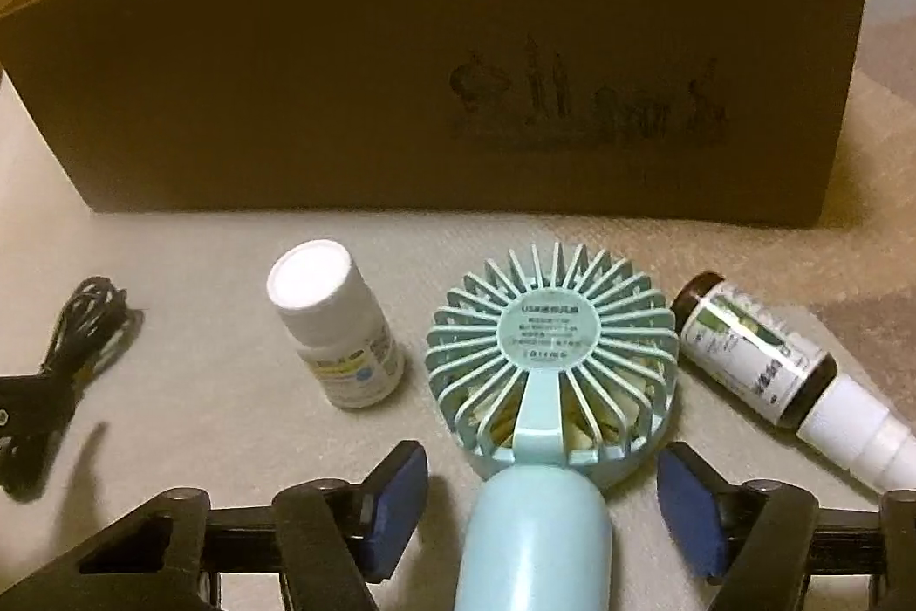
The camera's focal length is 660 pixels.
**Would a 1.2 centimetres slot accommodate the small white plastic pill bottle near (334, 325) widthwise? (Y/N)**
N.

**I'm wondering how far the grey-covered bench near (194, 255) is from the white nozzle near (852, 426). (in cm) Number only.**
24.5

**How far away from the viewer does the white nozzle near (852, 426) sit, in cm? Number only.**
14.7

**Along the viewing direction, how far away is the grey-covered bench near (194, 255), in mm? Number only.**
243

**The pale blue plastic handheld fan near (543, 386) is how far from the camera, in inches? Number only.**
5.8

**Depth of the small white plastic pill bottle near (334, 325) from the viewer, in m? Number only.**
0.161

